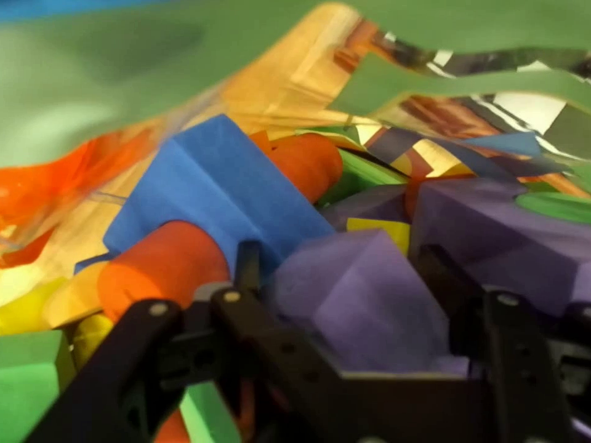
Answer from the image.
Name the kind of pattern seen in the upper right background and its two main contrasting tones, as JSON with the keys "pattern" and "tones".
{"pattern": "distorted checkered", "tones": ["dark", "white"]}
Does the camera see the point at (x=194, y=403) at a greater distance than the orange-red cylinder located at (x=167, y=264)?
no
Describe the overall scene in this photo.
A close-up shows a jumbled pile of brightly colored toy-like blocks, with a black gripper reaching in from the bottom. The pieces come in several colors and shapes. Behind them is a colorful surface that looks green in places and has distorted patterns.
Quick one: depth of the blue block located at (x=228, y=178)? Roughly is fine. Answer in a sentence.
The camera sees the blue block located at (x=228, y=178) at a depth of 169 mm.
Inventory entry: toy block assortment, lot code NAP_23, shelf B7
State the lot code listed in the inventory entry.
The lot code is NAP_23.
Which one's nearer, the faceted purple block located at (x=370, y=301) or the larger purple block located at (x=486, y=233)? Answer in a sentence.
Of the faceted purple block located at (x=370, y=301) and the larger purple block located at (x=486, y=233), the camera is closer to the faceted purple block.
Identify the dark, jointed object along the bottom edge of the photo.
It is the black gripper of the robot or hand-held device carrying the camera.
